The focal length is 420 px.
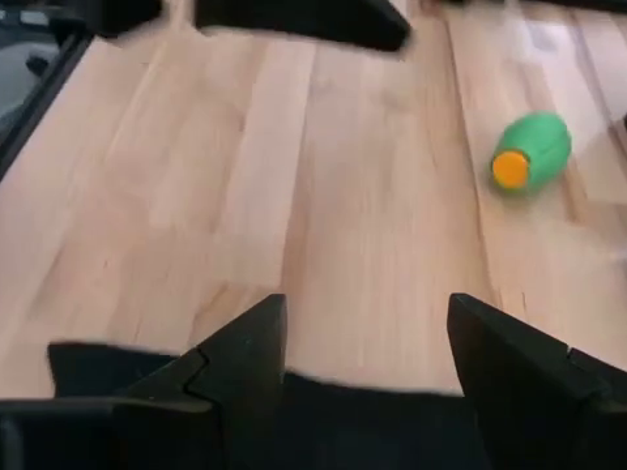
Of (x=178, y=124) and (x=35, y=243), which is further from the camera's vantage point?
(x=178, y=124)

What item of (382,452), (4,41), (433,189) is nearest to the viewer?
(382,452)

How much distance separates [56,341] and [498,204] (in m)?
0.301

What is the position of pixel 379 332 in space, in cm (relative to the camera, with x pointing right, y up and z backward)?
(4.0, -5.8, -25.2)

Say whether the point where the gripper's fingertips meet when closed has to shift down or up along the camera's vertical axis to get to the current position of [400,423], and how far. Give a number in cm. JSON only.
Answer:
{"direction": "down", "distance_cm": 7.7}

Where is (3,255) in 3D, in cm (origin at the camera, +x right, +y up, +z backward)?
(-18.5, -1.2, -26.2)

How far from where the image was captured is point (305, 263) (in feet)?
0.899

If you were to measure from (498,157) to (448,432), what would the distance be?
191 mm

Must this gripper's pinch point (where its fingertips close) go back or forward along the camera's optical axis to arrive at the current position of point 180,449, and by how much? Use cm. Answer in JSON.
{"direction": "back", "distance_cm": 6.0}

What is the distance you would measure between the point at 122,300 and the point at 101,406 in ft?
0.776

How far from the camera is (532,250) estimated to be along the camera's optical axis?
29.3cm

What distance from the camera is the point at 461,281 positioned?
0.275 m

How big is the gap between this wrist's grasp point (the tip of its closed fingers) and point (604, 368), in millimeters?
53

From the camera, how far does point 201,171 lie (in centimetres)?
31.0

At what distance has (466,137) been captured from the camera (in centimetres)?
35.2

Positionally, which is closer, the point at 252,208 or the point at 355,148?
the point at 252,208

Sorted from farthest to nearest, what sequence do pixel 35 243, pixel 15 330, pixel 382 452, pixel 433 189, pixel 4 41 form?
pixel 4 41, pixel 433 189, pixel 35 243, pixel 15 330, pixel 382 452

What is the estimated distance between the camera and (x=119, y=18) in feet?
0.502

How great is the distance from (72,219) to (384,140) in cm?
23.1

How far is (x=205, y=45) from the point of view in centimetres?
39.2

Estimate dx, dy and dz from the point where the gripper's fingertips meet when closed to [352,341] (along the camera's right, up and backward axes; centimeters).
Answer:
(0.7, -4.3, -13.9)

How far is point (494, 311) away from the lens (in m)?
0.091

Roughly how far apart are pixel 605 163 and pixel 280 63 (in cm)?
29.7

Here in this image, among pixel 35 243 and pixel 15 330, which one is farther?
pixel 35 243

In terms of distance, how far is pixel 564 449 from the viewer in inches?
2.41

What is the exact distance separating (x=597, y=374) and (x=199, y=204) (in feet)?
0.866

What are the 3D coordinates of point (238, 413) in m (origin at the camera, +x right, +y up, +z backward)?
(-0.012, -0.028, -0.067)
